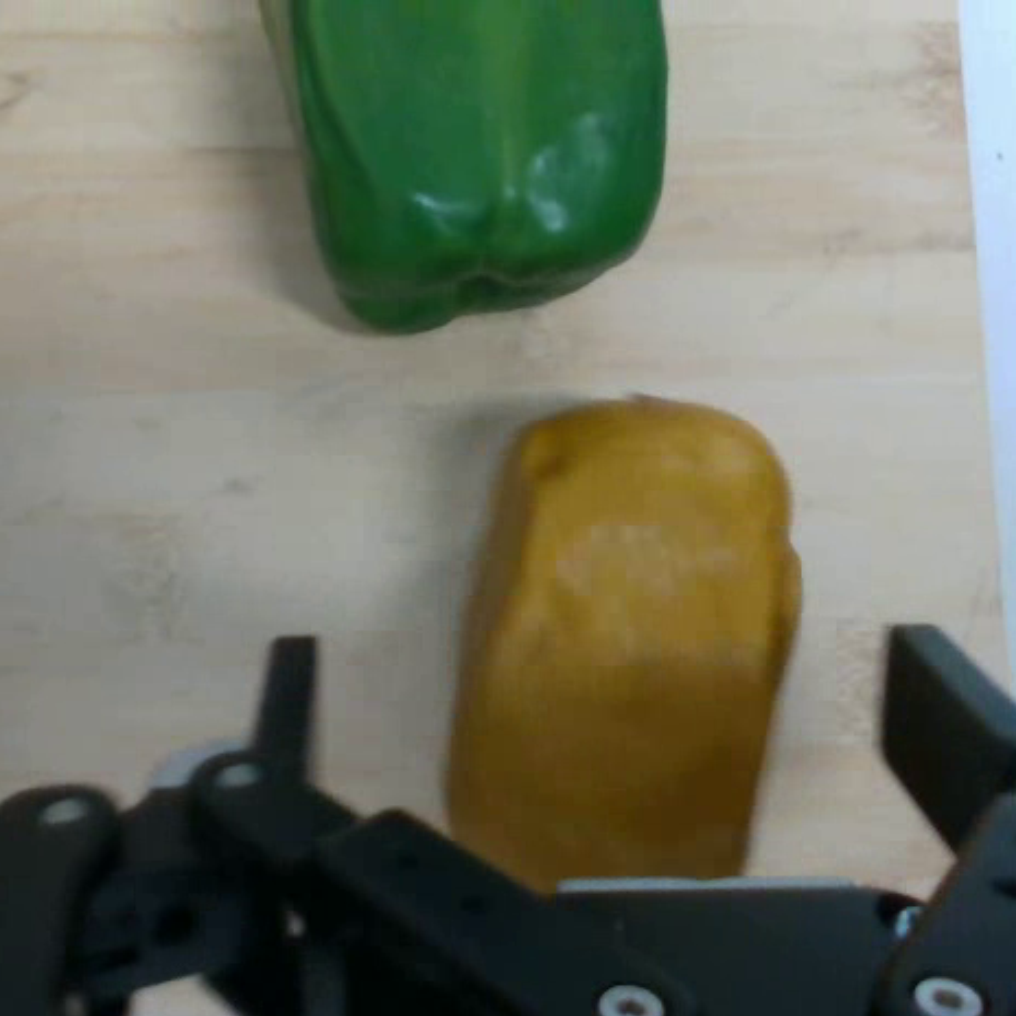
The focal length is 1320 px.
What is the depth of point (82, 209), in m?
0.259
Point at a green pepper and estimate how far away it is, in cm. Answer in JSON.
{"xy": [480, 136], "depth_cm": 20.3}
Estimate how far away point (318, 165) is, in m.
0.207
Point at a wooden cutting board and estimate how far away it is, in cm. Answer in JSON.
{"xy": [141, 460], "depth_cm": 25.2}
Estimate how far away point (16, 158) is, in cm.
26.0
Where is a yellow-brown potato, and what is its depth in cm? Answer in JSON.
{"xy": [631, 622], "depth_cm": 20.1}
